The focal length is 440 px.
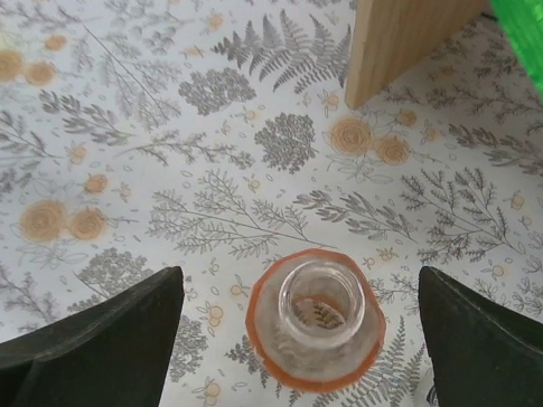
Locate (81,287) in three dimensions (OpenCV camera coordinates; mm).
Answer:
(-160, 72, 379)

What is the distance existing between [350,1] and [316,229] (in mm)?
258

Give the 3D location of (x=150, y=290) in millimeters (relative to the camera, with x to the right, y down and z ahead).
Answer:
(-33, 24, 121)

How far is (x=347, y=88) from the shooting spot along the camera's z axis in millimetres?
404

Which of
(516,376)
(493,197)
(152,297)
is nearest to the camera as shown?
(516,376)

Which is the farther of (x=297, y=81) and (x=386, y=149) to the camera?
(x=297, y=81)

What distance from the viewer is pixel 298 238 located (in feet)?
1.245

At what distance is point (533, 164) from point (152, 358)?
0.390 metres

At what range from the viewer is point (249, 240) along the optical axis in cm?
38.2

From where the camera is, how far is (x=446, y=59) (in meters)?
0.435

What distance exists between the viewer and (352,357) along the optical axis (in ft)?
0.557

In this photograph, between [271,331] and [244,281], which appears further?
[244,281]

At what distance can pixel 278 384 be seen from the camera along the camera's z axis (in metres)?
0.338

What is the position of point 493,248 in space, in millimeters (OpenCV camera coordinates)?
(191, 39, 363)

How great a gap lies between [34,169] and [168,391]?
240 millimetres

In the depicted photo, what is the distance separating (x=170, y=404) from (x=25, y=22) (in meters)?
0.418

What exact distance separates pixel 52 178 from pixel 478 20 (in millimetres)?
451

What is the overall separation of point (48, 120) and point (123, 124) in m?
0.074

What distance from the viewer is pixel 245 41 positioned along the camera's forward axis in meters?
0.460

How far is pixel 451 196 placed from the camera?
15.06 inches

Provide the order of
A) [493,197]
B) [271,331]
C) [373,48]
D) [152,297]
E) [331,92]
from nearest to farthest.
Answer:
[152,297], [271,331], [373,48], [493,197], [331,92]

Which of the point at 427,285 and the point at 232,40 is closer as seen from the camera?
the point at 427,285

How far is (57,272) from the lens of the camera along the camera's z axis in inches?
15.16
